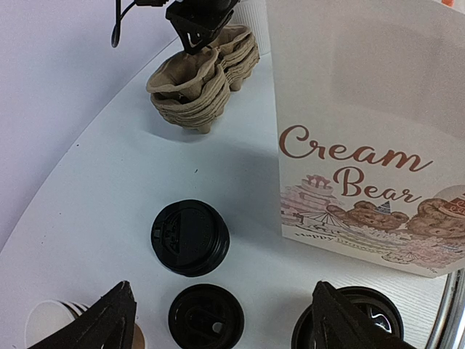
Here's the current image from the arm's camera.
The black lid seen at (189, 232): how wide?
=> approximately 8.7 cm
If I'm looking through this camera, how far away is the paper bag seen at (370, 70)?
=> approximately 7.8 cm
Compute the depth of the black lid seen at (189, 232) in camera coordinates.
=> approximately 27.4 cm
